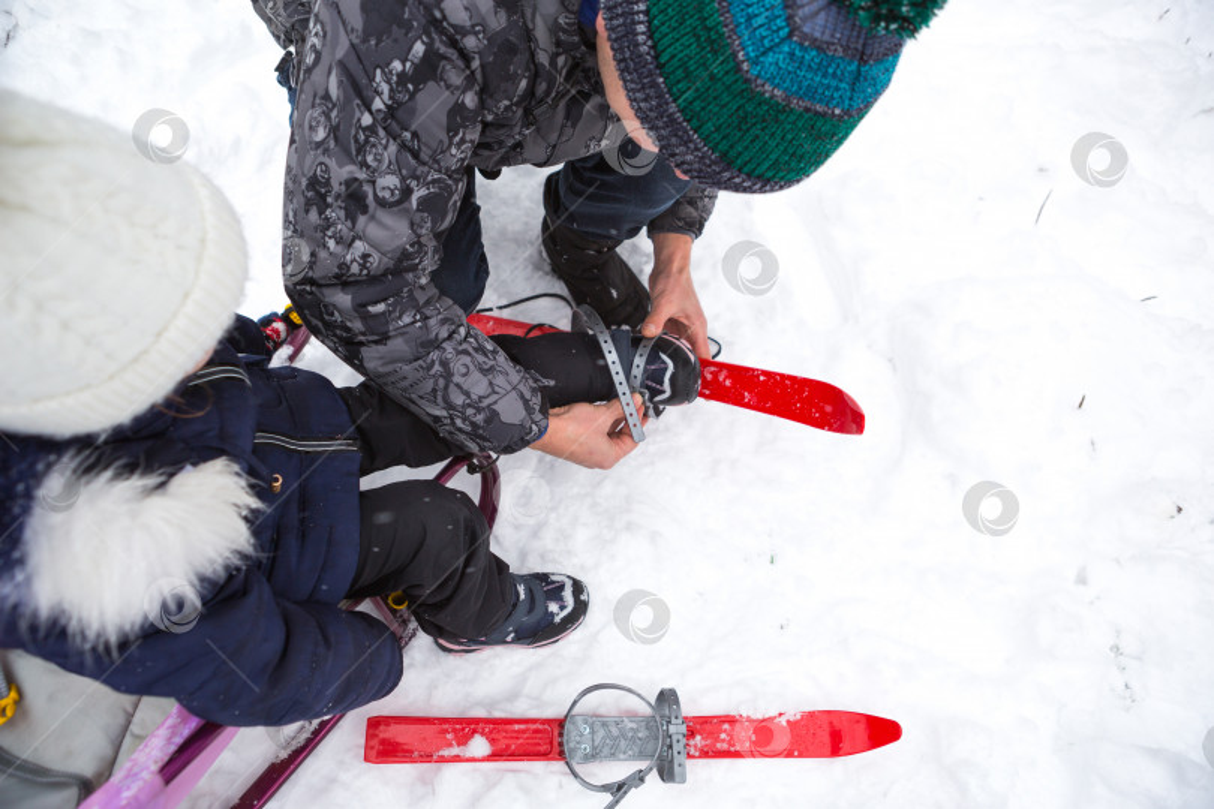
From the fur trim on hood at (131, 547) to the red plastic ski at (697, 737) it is 72.6 centimetres.
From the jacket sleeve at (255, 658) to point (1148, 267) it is 151.4 centimetres.
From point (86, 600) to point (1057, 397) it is 131.6 centimetres.
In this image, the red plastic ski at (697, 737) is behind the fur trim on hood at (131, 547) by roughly 37.0 centimetres.
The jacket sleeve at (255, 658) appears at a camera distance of 78.2 centimetres.
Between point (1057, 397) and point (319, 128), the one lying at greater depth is point (1057, 397).
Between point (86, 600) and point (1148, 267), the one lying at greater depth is point (1148, 267).
